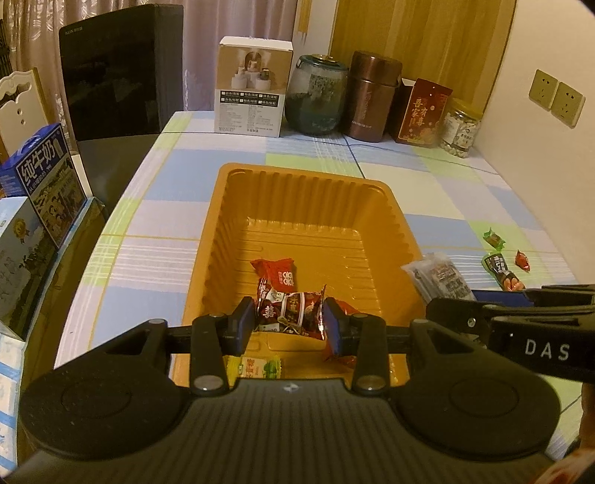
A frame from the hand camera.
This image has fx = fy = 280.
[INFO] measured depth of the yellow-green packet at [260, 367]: 8in
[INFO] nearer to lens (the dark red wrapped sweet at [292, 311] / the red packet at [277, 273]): The dark red wrapped sweet
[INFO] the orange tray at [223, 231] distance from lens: 10in
